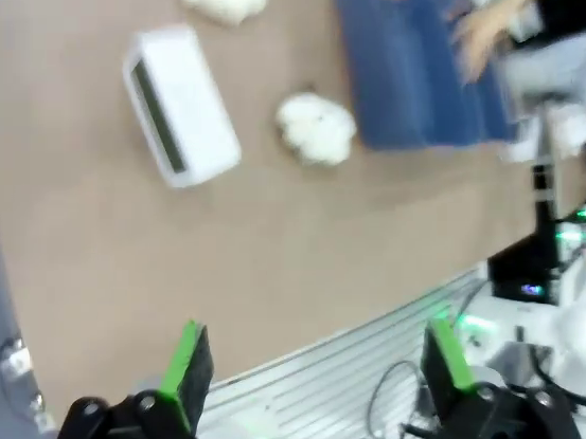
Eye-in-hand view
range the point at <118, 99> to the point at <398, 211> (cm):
41.8
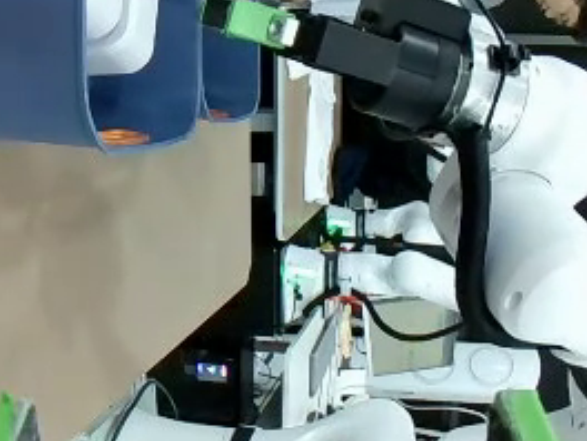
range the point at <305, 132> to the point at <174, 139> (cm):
184.2
